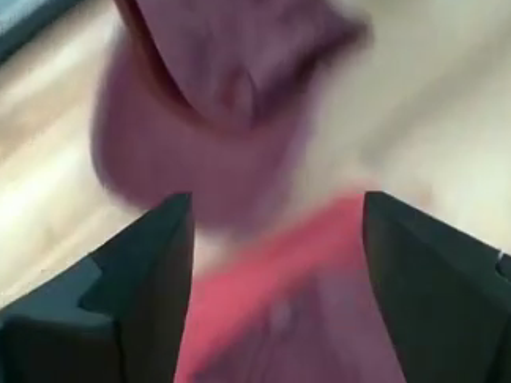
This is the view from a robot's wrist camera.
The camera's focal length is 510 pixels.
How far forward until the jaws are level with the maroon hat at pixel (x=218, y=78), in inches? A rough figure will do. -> 12
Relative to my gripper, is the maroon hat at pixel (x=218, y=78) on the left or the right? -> left
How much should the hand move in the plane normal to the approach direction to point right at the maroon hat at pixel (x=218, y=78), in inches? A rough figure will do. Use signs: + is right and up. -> [-1, -2]
